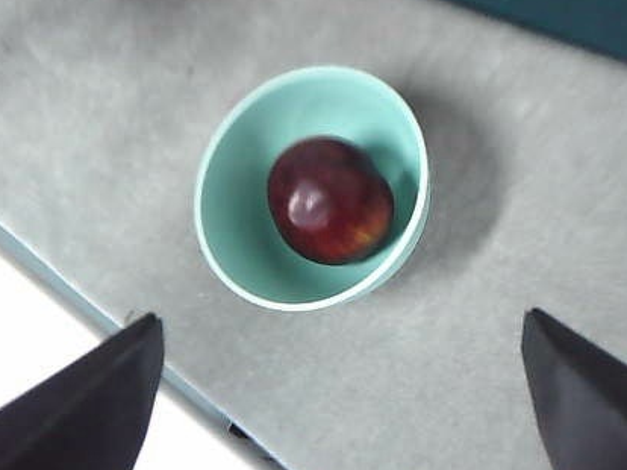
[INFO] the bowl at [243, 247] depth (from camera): 0.35 m
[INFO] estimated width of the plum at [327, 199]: 0.05 m
